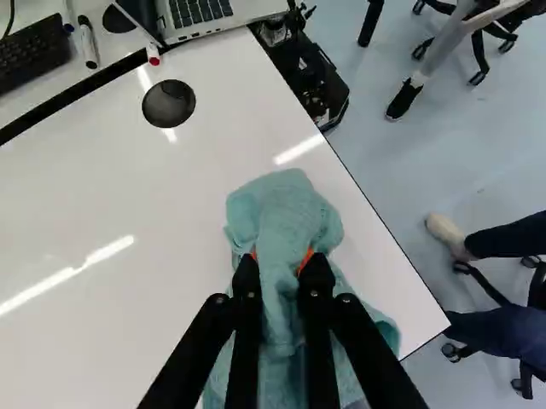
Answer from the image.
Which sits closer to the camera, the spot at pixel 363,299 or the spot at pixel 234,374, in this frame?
The spot at pixel 234,374.
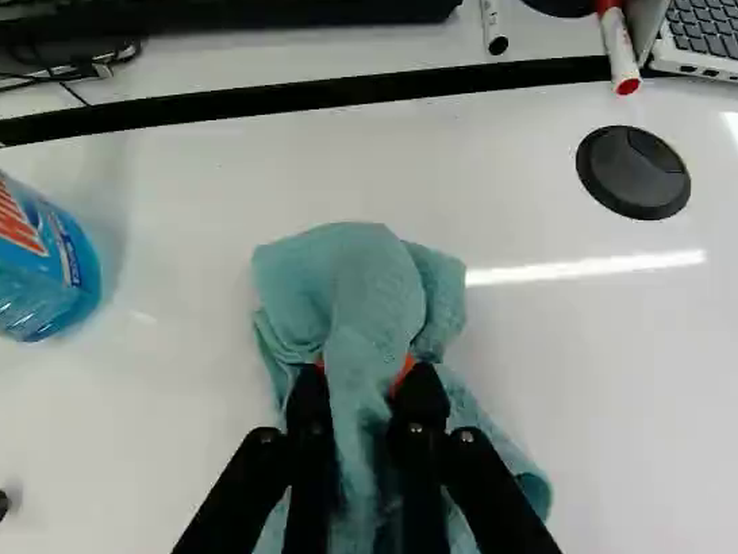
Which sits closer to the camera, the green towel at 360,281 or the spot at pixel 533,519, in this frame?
The spot at pixel 533,519.
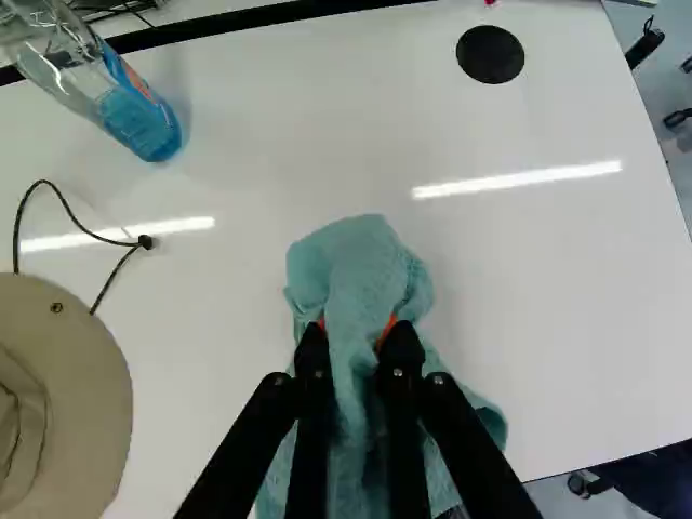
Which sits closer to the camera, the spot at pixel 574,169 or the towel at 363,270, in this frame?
The towel at 363,270.
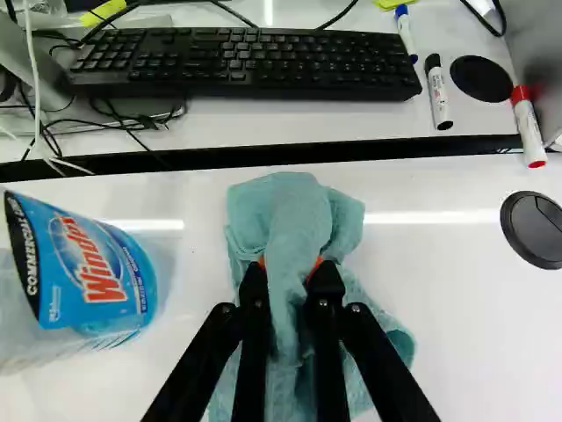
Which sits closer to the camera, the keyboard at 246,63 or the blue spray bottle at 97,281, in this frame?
The blue spray bottle.
